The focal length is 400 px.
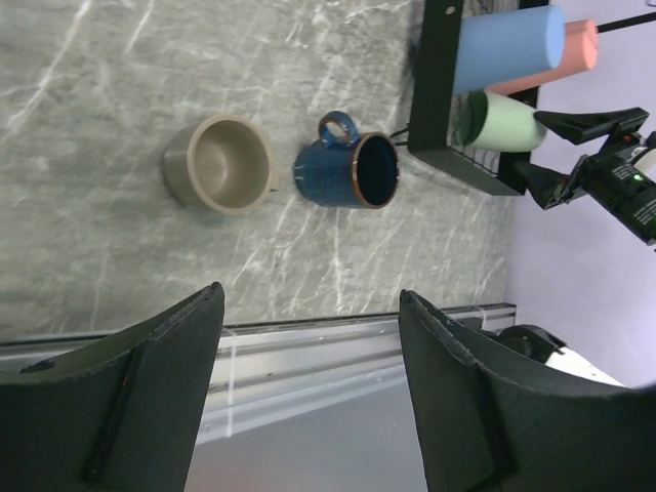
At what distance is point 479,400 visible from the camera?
71 mm

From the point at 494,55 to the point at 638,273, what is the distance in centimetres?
53.7

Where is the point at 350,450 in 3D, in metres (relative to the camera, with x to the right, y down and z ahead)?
(0.028, 0.240, 0.474)

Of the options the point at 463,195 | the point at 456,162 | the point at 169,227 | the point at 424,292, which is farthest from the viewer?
the point at 463,195

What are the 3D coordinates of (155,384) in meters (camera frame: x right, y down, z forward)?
(-0.040, 0.032, 0.093)

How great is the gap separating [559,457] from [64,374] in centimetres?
7.8

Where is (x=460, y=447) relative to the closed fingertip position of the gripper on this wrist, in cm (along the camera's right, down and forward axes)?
(3.3, 2.3, -6.9)

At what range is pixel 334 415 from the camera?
44.8cm

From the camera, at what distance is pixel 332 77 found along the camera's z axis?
39.9 centimetres

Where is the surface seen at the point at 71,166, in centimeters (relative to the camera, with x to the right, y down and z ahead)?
(-15.8, -5.1, 24.6)

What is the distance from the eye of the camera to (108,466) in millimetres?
74

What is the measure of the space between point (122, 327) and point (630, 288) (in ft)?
2.685

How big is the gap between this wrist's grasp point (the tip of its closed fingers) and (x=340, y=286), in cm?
29.0

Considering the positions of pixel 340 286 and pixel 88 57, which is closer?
pixel 88 57

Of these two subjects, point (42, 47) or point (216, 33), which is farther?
point (216, 33)

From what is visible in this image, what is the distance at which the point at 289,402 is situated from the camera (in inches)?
15.61

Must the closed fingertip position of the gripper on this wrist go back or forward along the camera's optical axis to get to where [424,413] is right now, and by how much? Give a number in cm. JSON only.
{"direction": "back", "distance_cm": 4.0}

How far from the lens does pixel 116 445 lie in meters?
0.076

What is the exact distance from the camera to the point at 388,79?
46.3cm

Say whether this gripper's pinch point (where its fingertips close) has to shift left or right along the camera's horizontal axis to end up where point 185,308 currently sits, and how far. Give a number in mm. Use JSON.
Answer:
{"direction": "left", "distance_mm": 36}

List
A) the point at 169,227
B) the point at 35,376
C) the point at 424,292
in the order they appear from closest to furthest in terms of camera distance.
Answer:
1. the point at 35,376
2. the point at 169,227
3. the point at 424,292

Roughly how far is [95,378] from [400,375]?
0.512 metres

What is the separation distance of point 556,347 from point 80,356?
56.7cm

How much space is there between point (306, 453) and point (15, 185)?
35.6 centimetres

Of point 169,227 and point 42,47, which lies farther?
point 169,227

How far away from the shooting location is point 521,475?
0.061 m

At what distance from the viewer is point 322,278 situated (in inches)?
16.39
